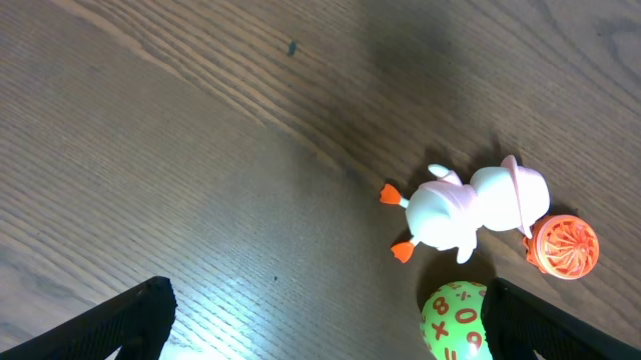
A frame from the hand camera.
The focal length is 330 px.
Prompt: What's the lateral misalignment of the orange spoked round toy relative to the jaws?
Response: right 19.4cm

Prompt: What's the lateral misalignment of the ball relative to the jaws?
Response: right 8.8cm

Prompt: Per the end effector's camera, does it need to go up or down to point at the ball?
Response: down

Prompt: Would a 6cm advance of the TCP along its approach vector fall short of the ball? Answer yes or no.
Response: yes

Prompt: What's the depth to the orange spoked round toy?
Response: 26.0cm

